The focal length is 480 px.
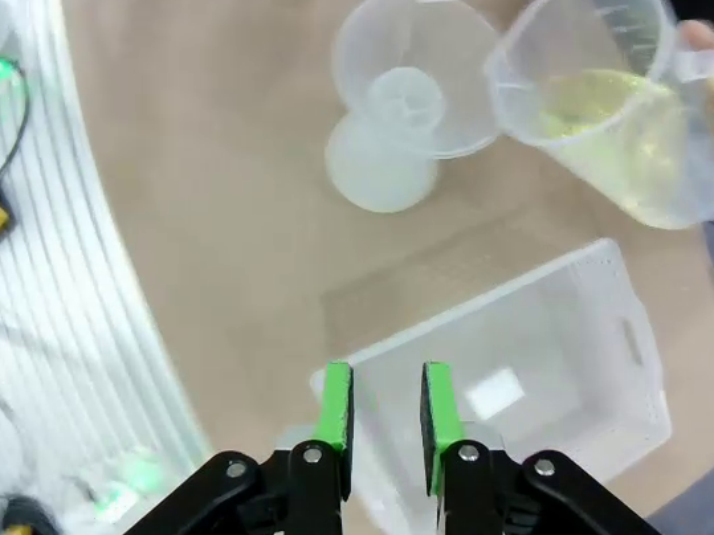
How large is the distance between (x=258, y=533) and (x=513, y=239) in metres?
0.408

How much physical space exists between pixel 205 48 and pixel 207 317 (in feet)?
0.890

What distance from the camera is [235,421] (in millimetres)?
439

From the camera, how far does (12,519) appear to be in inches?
21.16

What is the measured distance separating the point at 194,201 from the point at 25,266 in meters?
0.340

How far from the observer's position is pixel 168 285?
439 mm

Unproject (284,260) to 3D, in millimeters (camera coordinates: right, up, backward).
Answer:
(-68, 7, -444)

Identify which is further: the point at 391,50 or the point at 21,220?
the point at 21,220

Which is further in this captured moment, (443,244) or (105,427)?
(105,427)

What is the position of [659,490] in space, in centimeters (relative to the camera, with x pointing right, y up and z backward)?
(36.4, -27.1, -45.6)

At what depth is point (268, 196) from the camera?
0.444 m

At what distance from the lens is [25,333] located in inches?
22.17

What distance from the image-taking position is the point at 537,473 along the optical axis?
9.3 centimetres

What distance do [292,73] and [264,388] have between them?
0.307 meters

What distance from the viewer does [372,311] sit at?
0.447 meters

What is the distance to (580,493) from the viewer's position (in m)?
0.086

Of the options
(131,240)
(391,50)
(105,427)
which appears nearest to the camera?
(391,50)

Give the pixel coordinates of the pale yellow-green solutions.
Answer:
[608,125]
